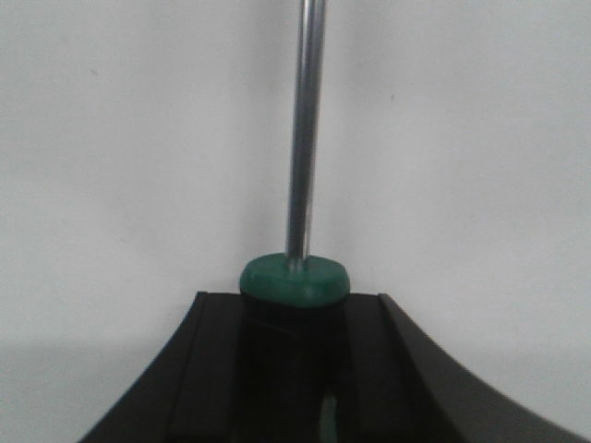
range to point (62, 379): 150 mm
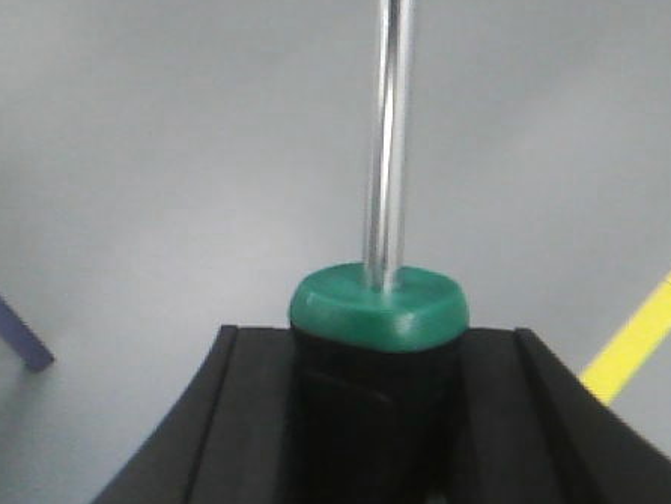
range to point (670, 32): 1536 mm
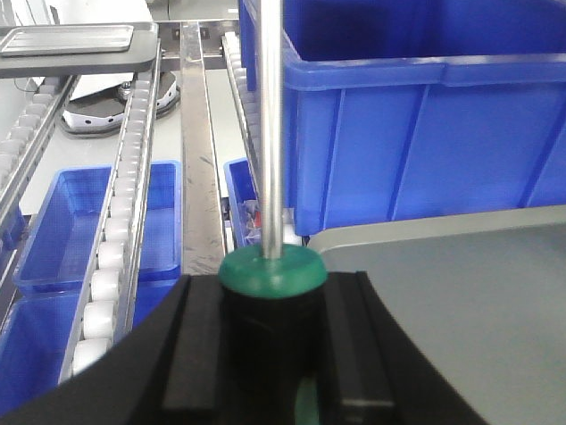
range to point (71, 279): 875 mm
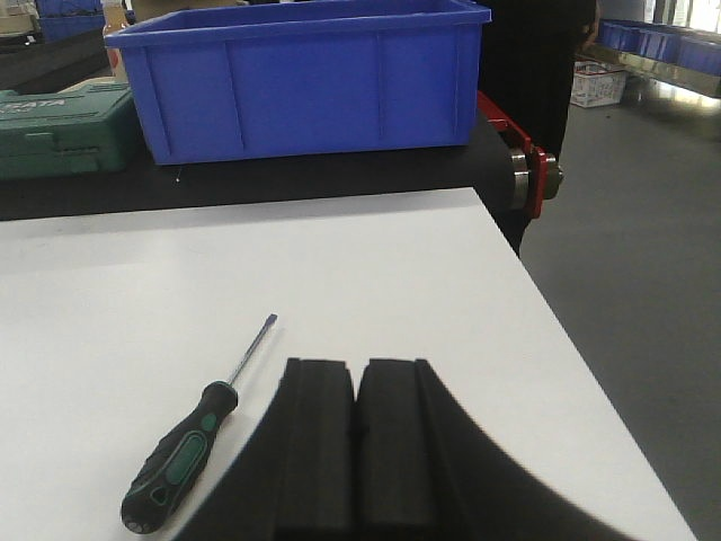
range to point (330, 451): 85 mm
